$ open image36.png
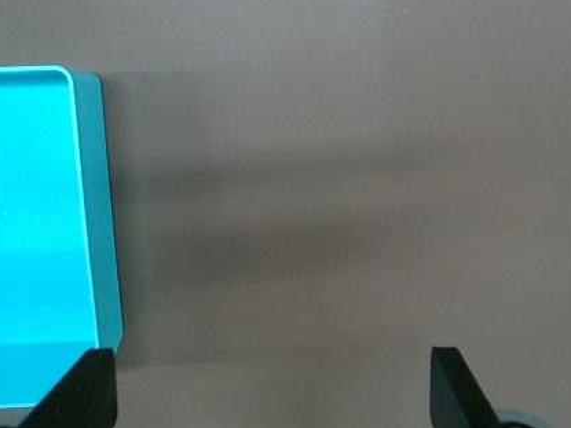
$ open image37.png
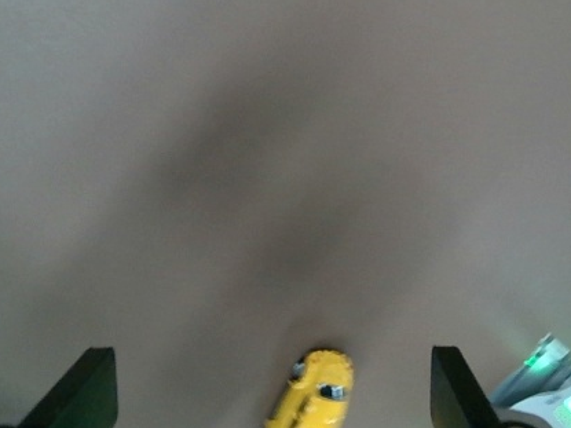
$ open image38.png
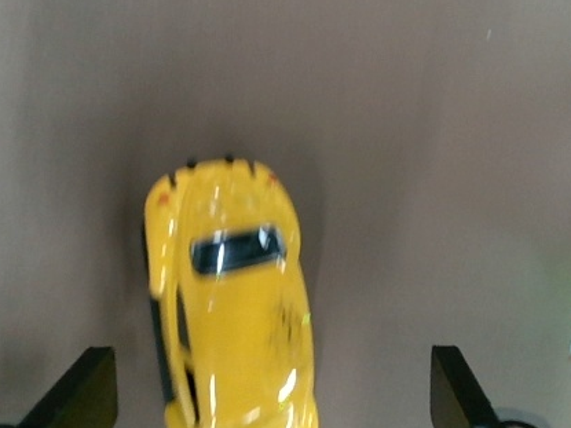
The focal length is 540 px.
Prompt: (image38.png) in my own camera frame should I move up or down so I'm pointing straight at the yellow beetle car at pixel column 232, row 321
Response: up

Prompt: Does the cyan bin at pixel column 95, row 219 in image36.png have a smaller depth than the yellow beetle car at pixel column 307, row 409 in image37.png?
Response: no

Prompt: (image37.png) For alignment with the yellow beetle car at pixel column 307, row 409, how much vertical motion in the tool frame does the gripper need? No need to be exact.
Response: down: 16 centimeters

